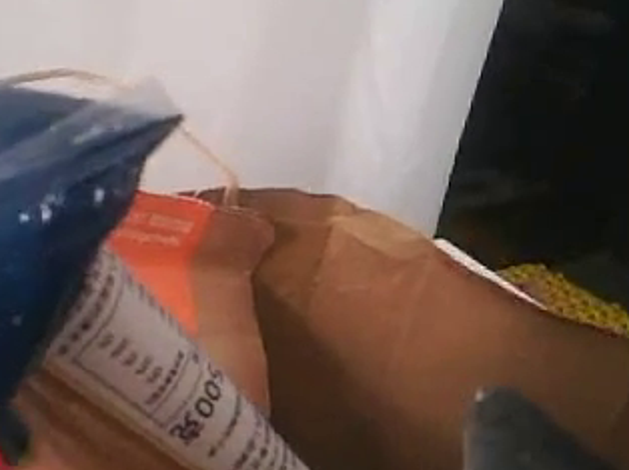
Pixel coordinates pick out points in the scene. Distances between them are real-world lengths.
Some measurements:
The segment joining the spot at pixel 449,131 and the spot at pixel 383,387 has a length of 59.8 cm.
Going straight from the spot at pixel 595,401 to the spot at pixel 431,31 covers 58.2 cm.
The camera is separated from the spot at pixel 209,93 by 72.0 cm.
